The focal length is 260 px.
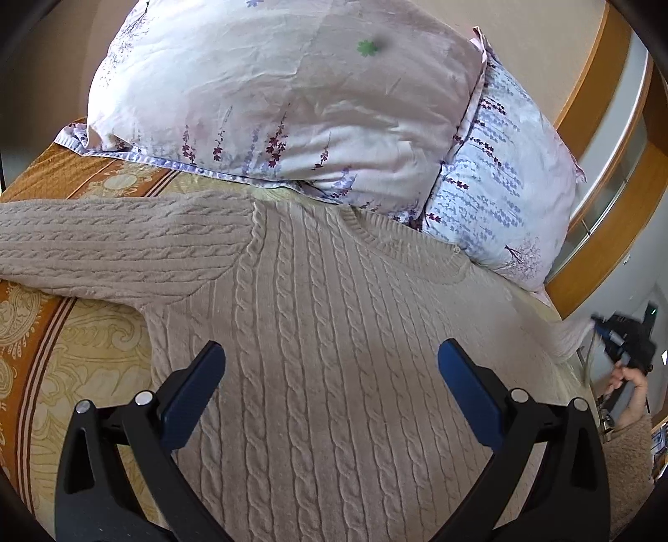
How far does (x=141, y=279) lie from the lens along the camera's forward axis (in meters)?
0.14

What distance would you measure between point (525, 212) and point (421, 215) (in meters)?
0.19

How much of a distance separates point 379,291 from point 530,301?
1.435 ft

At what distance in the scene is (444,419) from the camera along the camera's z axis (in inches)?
6.30

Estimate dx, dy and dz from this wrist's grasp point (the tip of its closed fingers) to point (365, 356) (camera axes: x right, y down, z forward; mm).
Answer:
(24, 26, 47)

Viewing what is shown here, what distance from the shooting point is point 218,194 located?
223mm

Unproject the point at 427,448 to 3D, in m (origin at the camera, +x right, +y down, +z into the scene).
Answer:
(0.066, 0.123, 0.137)

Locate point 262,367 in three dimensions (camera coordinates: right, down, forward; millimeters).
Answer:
(-42, 57, 141)

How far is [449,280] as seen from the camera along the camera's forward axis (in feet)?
1.00

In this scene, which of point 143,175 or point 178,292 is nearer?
point 178,292

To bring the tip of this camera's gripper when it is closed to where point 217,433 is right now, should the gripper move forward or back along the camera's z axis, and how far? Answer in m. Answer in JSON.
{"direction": "back", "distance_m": 0.028}

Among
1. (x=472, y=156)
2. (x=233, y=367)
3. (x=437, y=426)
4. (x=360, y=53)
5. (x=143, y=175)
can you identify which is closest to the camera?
(x=233, y=367)

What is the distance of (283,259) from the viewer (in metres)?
0.21

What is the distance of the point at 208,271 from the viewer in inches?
6.63

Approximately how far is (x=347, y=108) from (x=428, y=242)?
8.31 inches

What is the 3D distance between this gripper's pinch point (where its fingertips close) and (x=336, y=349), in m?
0.05

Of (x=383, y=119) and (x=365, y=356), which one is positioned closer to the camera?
(x=365, y=356)

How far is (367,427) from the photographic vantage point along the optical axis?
13.9 cm

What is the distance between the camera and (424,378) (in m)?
0.18

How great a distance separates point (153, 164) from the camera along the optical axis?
0.24 m

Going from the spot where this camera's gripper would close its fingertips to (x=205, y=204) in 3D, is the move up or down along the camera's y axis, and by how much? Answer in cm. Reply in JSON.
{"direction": "up", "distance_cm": 9.7}

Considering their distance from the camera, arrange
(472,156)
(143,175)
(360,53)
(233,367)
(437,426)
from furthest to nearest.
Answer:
(472,156)
(143,175)
(360,53)
(437,426)
(233,367)

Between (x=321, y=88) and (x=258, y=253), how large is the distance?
7.13 inches

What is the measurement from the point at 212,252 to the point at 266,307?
0.06m

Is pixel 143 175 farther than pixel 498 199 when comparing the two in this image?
No

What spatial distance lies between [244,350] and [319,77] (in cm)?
25.5

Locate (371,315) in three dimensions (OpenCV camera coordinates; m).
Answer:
(0.032, 0.036, 0.209)
